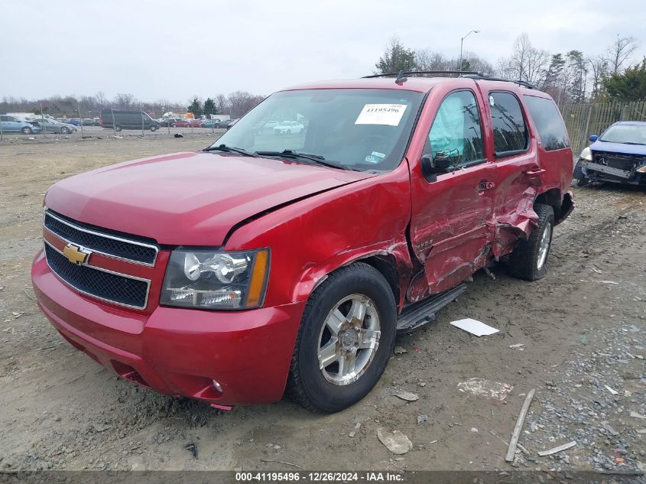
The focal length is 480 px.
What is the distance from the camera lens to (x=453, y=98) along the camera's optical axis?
12.1 feet

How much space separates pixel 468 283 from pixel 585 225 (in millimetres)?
3995

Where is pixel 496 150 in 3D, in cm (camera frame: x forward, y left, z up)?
(409, -149, 79)

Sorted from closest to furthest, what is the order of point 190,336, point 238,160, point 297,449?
1. point 190,336
2. point 297,449
3. point 238,160

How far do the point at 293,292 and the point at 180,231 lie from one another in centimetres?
62

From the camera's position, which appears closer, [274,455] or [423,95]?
[274,455]

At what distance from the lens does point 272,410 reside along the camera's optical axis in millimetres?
2908

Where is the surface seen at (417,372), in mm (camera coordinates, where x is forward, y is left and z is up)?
(3371, -669, -923)

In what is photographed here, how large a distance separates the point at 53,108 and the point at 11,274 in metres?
49.5

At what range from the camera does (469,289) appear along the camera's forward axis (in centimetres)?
499

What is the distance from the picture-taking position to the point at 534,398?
3082mm

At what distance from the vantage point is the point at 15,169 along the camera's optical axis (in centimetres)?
1295

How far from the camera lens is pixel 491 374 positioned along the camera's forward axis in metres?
3.38

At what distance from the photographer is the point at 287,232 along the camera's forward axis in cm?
235

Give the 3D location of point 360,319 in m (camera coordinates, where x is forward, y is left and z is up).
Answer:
(2.88, -0.23, -0.47)

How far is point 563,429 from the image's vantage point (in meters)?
2.78

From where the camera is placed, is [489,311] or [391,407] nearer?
[391,407]

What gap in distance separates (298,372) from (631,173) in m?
11.2

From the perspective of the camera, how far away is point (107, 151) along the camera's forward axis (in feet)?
65.3

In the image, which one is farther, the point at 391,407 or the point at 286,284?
the point at 391,407

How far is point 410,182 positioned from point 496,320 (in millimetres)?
1890

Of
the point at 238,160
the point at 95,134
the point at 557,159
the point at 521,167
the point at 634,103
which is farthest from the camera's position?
the point at 95,134

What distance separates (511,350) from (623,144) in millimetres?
9983
